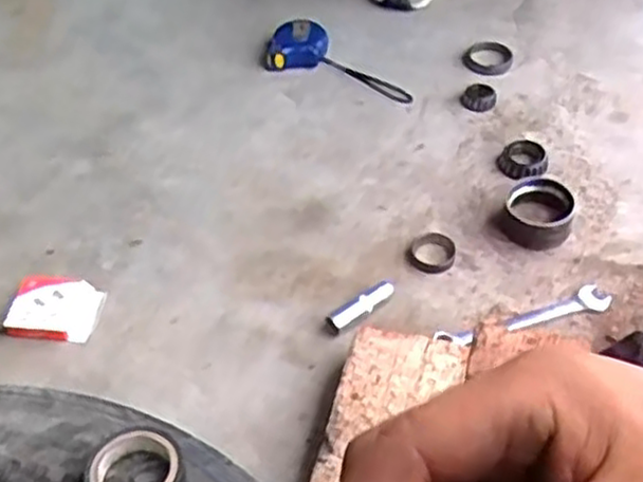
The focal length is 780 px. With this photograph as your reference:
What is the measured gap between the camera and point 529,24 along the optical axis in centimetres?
109.2

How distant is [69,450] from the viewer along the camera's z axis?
19.66 inches

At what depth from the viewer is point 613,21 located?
109.1cm

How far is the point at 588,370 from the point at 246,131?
0.81 metres

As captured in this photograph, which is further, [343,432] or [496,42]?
[496,42]

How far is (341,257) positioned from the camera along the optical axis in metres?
0.85

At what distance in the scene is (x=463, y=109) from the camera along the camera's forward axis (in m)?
0.97

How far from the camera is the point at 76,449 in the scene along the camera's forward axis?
0.50 m

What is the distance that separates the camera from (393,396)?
26.59 inches

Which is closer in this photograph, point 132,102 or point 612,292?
point 612,292

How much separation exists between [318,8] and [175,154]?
305 mm

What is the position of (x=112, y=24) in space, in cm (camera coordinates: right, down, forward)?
(-32.0, -33.2, 119.8)

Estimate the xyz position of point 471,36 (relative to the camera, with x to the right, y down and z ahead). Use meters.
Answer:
(0.211, -0.288, 1.097)

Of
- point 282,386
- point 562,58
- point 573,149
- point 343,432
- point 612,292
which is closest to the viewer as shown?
point 343,432

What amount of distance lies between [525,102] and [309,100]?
0.28m

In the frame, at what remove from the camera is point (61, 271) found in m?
0.89

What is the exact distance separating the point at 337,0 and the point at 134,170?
37.7cm

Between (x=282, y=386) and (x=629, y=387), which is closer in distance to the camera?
(x=629, y=387)

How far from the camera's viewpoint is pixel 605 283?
0.83 metres

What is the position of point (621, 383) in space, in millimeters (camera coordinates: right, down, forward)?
(79, 38, 206)

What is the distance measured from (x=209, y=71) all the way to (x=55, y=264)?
1.113ft

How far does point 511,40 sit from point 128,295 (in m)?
0.64

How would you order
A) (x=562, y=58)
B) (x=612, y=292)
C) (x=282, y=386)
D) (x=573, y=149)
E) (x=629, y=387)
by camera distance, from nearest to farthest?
(x=629, y=387)
(x=282, y=386)
(x=612, y=292)
(x=573, y=149)
(x=562, y=58)
